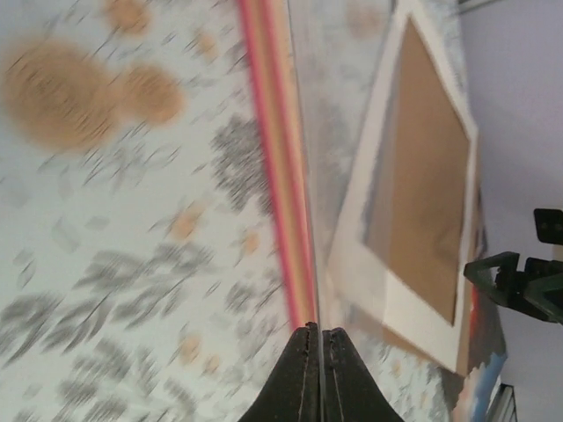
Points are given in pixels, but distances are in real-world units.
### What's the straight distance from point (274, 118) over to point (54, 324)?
Looks like 17.1 cm.

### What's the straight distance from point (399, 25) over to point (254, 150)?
Estimated: 30.1 cm.

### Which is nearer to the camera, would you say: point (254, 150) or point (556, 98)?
Point (254, 150) is closer.

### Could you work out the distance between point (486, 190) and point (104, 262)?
Straight line: 68.4 cm.

